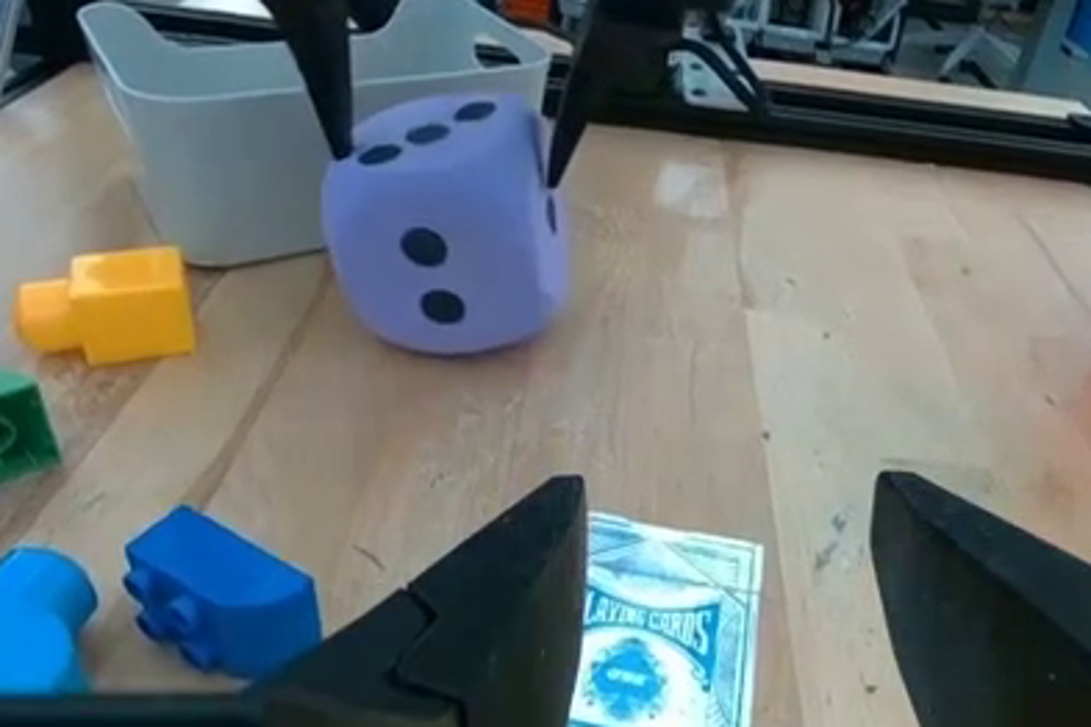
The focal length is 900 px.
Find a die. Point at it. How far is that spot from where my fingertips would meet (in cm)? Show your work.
Where the fingertips would meet: pixel (726, 508), depth ~ 10.9 cm
Die: pixel (442, 209), depth ~ 33.1 cm
Ahead = object depth - fingertip depth = 33.1 - 10.9 = 22.2 cm
Right of the fingertips ~ -8.3 cm
Down from the fingertips ~ -7.2 cm
Total distance = sqrt(ahead**2 + right**2 + down**2) = sqrt(22.2**2 + (-8.3)**2 + (-7.2)**2) = 24.8 cm
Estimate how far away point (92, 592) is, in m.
0.239
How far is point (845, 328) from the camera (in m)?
0.423
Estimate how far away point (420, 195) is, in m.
0.330
